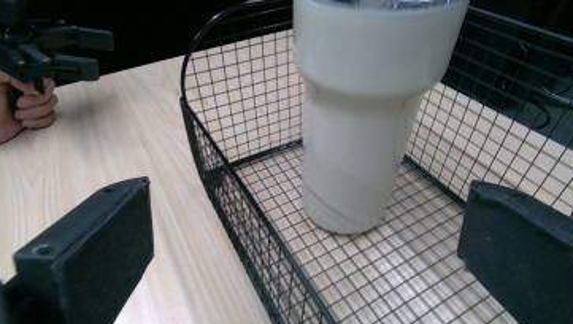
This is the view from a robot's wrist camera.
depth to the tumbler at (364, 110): 21 cm
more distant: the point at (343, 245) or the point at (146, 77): The point at (146, 77)
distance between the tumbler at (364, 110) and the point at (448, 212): 17 cm
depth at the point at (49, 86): 41 cm
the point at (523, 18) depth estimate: 132 cm
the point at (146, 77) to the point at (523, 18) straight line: 141 cm
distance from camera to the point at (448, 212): 32 cm
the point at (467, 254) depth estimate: 9 cm
